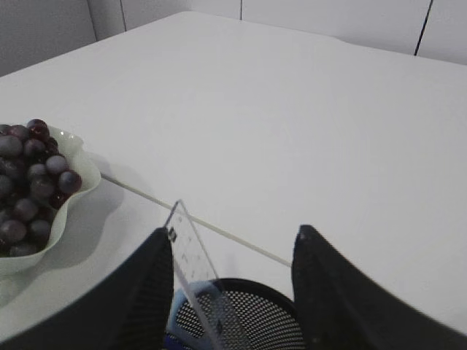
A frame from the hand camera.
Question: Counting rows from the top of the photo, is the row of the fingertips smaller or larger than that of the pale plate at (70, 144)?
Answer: larger

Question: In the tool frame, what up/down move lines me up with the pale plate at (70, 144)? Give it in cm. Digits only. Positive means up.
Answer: -6.0

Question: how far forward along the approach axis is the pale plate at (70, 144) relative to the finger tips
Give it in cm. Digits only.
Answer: 24.0

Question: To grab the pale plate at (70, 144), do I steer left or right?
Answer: left

